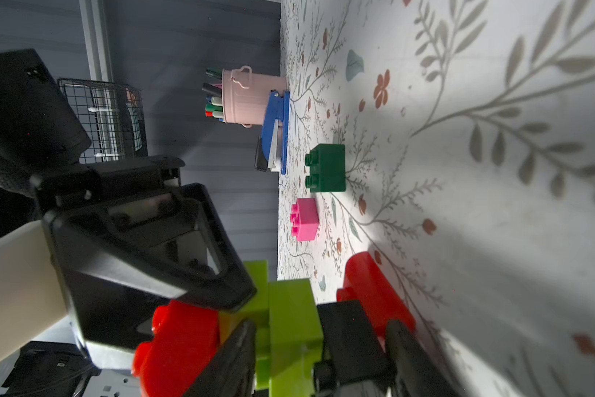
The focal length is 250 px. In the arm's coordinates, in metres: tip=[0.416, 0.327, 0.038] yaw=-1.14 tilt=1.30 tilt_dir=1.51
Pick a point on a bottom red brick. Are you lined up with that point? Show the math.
Bottom red brick: pixel (376, 293)
Where the gripper would land if lowered vertically: (326, 333)
Gap right in the picture ≈ -0.006 m, after correcting for the viewing angle (in raw pixels, the point is right of the landing spot)
Gap up in the picture ≈ 0.009 m
Picture right, in the arm's axes = (cos(yaw), sin(yaw)) = (cos(-1.14), sin(-1.14)) = (0.418, -0.909)
Picture up, in the arm's axes = (-sin(yaw), cos(yaw)) = (0.909, 0.418)
Move = gap right · picture right + gap up · picture up = -0.006 · (0.418, -0.909) + 0.009 · (0.909, 0.418) = (0.006, 0.009) m
New position = tip + move = (0.416, 0.327) + (0.006, 0.009) = (0.422, 0.336) m
Length of the move = √(0.006² + 0.009²) = 0.011 m
Lined up (within 0.02 m)? 0.011 < 0.02, so yes
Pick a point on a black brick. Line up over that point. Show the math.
Black brick: pixel (349, 339)
Where the gripper would land if lowered vertically: (326, 333)
Gap right in the picture ≈ 0.011 m
Gap up in the picture ≈ 0.003 m
Picture right, in the arm's axes = (cos(yaw), sin(yaw)) = (cos(-1.14), sin(-1.14)) = (0.418, -0.909)
Picture up, in the arm's axes = (-sin(yaw), cos(yaw)) = (0.909, 0.418)
Move = gap right · picture right + gap up · picture up = 0.011 · (0.418, -0.909) + 0.003 · (0.909, 0.418) = (0.007, -0.009) m
New position = tip + move = (0.416, 0.327) + (0.007, -0.009) = (0.423, 0.318) m
Length of the move = √(0.007² + (-0.009)²) = 0.011 m
Already lined up (within 0.02 m)? 0.011 < 0.02, so yes
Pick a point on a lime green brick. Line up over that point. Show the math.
Lime green brick: pixel (292, 334)
Where the gripper would land if lowered vertically: (326, 333)
Gap right in the picture ≈ 0.006 m, after correcting for the viewing angle (in raw pixels, the point is left of the landing spot)
Gap up in the picture ≈ 0.004 m
Picture right, in the arm's axes = (cos(yaw), sin(yaw)) = (cos(-1.14), sin(-1.14)) = (0.418, -0.909)
Picture up, in the arm's axes = (-sin(yaw), cos(yaw)) = (0.909, 0.418)
Move = gap right · picture right + gap up · picture up = 0.006 · (0.418, -0.909) + 0.004 · (0.909, 0.418) = (0.006, -0.004) m
New position = tip + move = (0.416, 0.327) + (0.006, -0.004) = (0.422, 0.323) m
Length of the move = √(0.006² + (-0.004)²) = 0.007 m
Already lined up (within 0.02 m)? 0.007 < 0.02, so yes
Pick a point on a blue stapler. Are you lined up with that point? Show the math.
Blue stapler: pixel (276, 134)
Where the gripper would land if lowered vertically: (326, 333)
Gap right in the picture ≈ -0.343 m
Gap up in the picture ≈ 0.148 m
Picture right, in the arm's axes = (cos(yaw), sin(yaw)) = (cos(-1.14), sin(-1.14)) = (0.418, -0.909)
Picture up, in the arm's axes = (-sin(yaw), cos(yaw)) = (0.909, 0.418)
Move = gap right · picture right + gap up · picture up = -0.343 · (0.418, -0.909) + 0.148 · (0.909, 0.418) = (-0.009, 0.374) m
New position = tip + move = (0.416, 0.327) + (-0.009, 0.374) = (0.407, 0.701) m
Length of the move = √((-0.009)² + 0.374²) = 0.374 m
Lined up (within 0.02 m)? 0.374 ≥ 0.02, so no
